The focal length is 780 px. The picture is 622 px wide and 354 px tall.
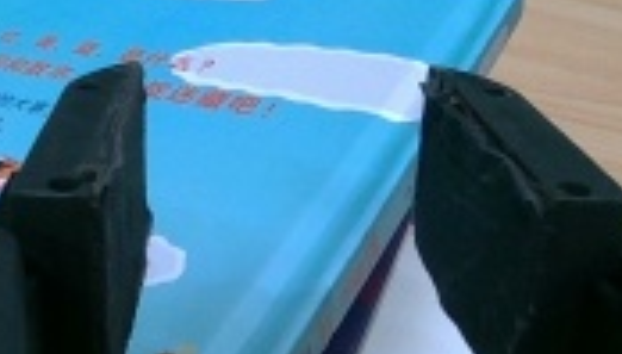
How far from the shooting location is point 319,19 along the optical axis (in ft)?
0.62

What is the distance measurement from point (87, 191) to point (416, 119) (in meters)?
0.09

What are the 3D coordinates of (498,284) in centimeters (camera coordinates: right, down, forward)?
(1.9, 1.1, 8.6)

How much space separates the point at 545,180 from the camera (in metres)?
0.08

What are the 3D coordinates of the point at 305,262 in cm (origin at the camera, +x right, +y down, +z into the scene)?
(-0.1, 1.3, 12.5)

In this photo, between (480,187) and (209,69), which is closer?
(480,187)

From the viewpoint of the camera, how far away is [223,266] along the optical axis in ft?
0.41

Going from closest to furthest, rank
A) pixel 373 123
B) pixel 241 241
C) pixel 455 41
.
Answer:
pixel 241 241 → pixel 373 123 → pixel 455 41

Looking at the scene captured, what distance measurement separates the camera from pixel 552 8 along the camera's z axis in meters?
0.33

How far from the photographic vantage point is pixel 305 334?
0.379 ft

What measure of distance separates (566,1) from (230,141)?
0.23 metres

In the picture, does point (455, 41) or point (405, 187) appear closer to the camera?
point (405, 187)

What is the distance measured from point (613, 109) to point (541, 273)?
22.4 centimetres

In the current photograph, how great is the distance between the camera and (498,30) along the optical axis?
0.584ft

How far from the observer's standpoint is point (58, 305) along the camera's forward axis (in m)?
0.07

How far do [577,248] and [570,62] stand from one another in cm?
24.1

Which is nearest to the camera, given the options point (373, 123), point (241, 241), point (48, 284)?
point (48, 284)

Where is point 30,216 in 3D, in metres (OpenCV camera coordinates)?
(-0.027, 0.004, 0.071)

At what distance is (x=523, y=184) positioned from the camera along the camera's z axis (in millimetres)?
82

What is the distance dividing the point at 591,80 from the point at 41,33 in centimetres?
19.9

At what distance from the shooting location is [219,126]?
0.16 metres

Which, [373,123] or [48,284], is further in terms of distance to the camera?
[373,123]

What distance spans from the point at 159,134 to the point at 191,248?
0.04 meters
